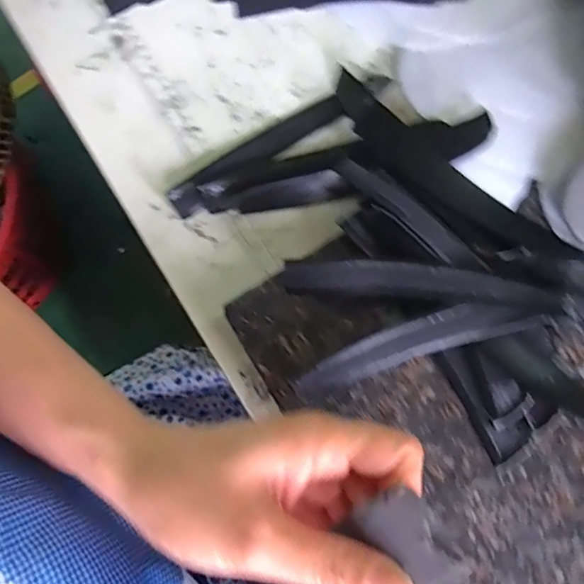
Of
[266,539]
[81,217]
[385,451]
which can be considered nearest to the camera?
[266,539]

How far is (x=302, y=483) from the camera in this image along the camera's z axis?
0.673 feet

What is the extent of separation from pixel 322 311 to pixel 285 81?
0.175m

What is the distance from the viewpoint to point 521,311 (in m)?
0.280

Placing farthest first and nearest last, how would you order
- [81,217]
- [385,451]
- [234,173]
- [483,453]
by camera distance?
[81,217] → [234,173] → [483,453] → [385,451]

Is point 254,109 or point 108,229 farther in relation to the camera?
point 108,229

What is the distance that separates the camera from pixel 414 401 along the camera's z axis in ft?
0.957

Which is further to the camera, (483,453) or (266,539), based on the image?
(483,453)

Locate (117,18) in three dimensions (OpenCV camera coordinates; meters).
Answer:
(-0.131, -0.205, 0.384)

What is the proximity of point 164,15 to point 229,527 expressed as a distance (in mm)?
359

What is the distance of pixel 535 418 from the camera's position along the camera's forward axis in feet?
0.913

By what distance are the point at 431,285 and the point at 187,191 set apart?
17.0 centimetres

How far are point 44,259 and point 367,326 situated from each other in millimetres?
926

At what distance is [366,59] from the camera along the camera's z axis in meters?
0.363

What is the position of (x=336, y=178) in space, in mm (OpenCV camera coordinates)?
(29, -73, 330)

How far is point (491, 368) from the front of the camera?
0.283 m

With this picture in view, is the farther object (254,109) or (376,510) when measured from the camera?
(254,109)

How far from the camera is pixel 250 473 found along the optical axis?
0.664 ft

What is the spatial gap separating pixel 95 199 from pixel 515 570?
1.000 meters

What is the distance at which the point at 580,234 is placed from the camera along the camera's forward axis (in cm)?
29.7

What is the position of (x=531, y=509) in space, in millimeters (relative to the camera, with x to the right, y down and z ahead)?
(129, 118, 276)

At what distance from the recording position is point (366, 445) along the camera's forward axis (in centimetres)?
20.9

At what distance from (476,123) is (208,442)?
0.240 m
